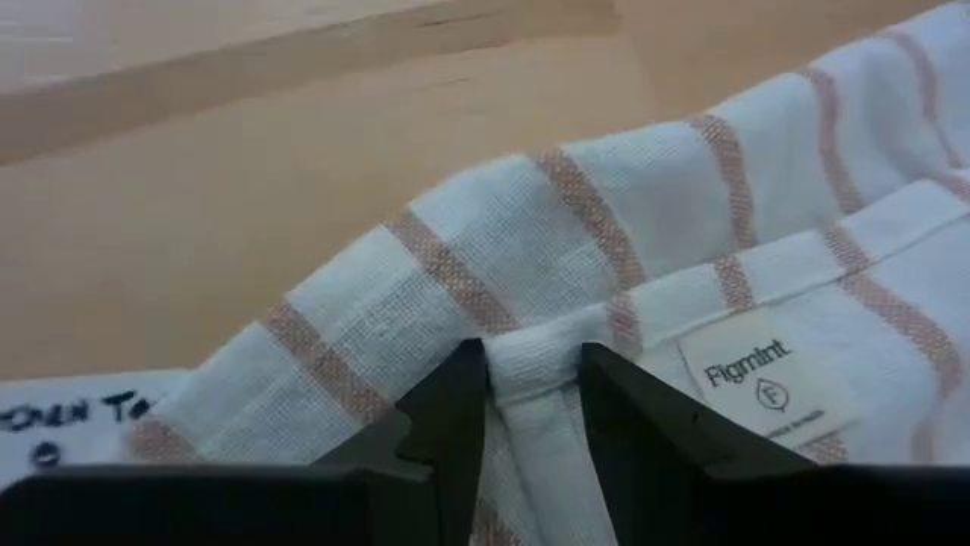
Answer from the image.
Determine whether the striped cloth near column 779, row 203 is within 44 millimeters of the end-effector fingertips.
No.
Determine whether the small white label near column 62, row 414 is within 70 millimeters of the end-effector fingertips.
No.
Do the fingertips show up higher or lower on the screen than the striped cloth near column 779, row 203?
Lower.
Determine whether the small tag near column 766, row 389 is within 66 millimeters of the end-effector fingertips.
Yes.
